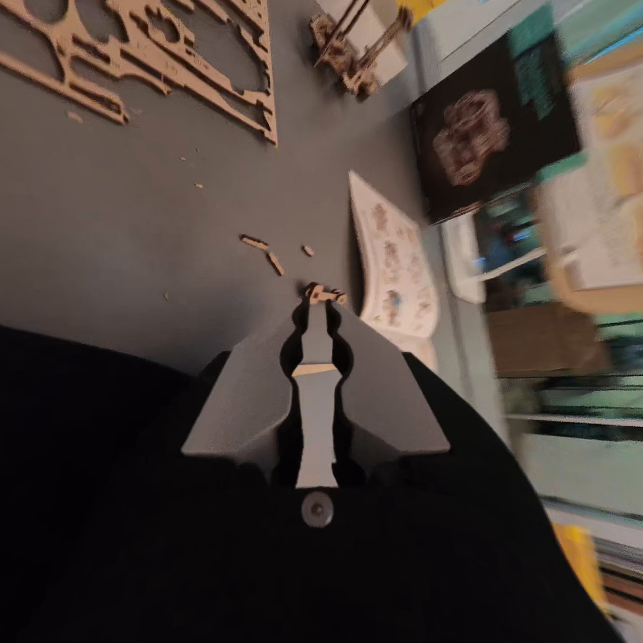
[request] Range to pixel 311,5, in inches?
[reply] Estimated at 10.2 inches.
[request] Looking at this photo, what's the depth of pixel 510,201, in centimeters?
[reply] 425.1 centimeters or so.
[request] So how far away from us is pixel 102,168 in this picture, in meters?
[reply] 0.115 meters, roughly.
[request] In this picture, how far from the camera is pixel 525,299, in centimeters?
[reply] Roughly 434.4 centimeters.
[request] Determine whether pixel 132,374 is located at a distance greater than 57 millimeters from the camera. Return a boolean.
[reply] true
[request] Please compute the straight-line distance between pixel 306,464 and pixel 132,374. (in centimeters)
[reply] The distance is about 11.6 centimeters.
